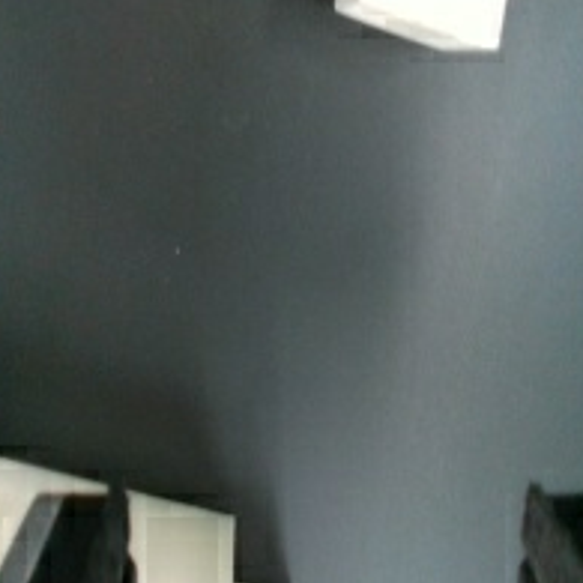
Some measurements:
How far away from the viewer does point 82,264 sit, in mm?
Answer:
That's 127 mm.
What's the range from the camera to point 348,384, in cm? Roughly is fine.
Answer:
Depth: 14 cm.
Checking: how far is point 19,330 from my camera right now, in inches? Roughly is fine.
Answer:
The depth is 5 in.
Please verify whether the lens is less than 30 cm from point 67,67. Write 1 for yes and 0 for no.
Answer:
1
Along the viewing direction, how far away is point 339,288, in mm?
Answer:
It's 135 mm away.
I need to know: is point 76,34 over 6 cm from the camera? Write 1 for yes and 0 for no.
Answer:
1
